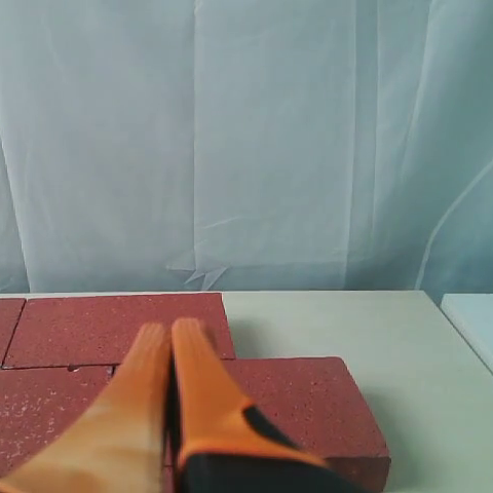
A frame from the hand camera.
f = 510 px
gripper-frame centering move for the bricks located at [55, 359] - 118 millimetres to the left and 238 millimetres down.
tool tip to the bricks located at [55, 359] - 430 millimetres.
